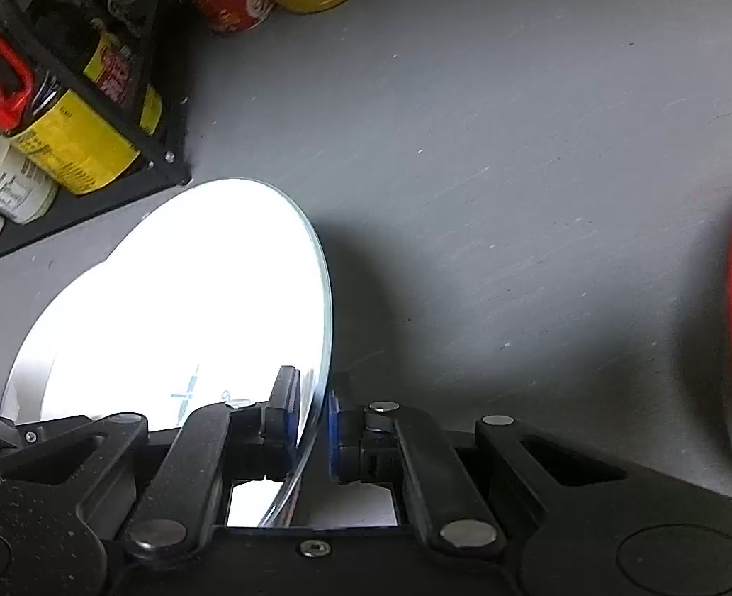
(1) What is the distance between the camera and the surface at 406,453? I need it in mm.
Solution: 82 mm
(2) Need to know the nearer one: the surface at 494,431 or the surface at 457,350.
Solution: the surface at 494,431
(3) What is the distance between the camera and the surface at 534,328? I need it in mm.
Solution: 226 mm
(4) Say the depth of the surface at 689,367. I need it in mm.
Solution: 195 mm
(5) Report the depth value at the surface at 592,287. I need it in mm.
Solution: 223 mm
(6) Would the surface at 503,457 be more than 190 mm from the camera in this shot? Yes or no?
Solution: no
